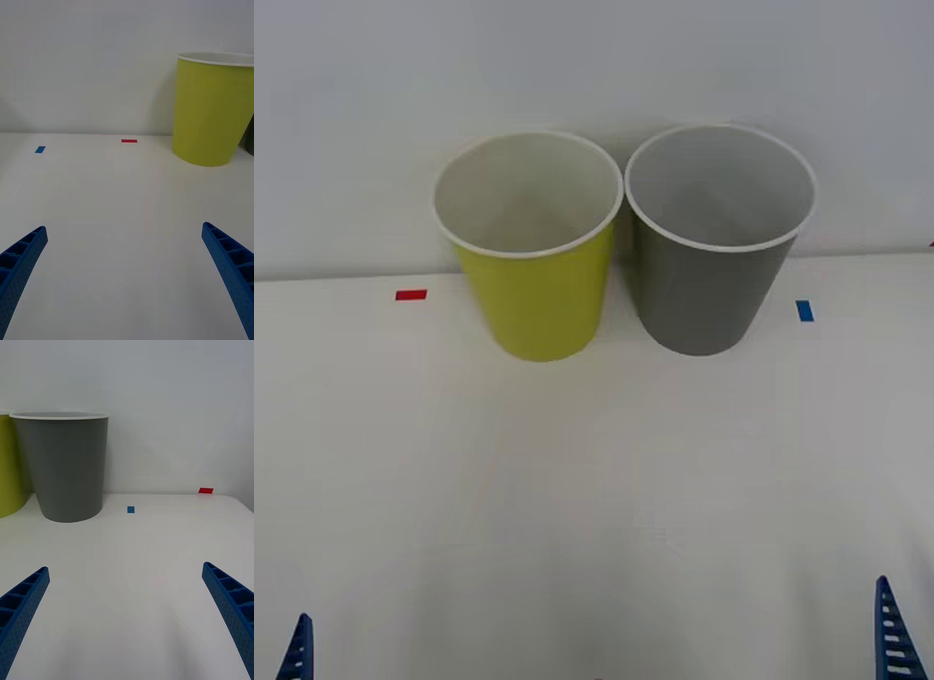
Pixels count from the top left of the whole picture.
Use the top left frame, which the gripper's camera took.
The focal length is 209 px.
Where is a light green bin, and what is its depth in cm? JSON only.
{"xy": [212, 112], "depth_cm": 42.8}
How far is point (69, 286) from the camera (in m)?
0.26
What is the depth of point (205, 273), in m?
0.28
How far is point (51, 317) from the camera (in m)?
0.23
